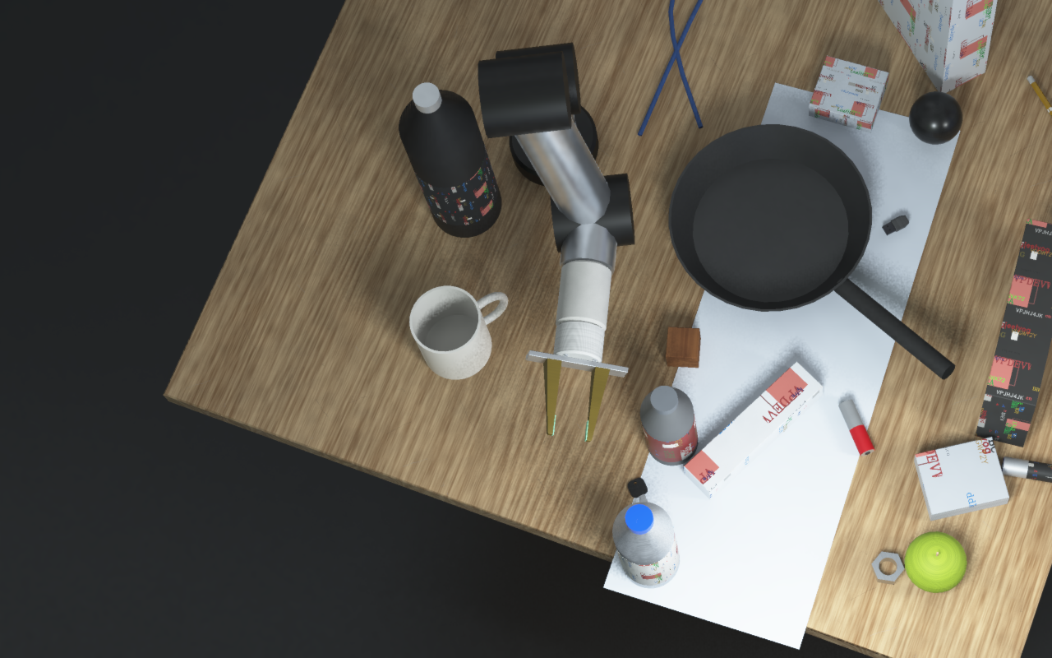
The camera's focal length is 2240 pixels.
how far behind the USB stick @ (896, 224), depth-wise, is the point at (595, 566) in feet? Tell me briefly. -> About 2.7 feet.
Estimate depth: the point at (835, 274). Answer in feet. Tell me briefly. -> Estimated at 8.7 feet.
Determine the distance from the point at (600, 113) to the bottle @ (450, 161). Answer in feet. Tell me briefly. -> ~1.0 feet
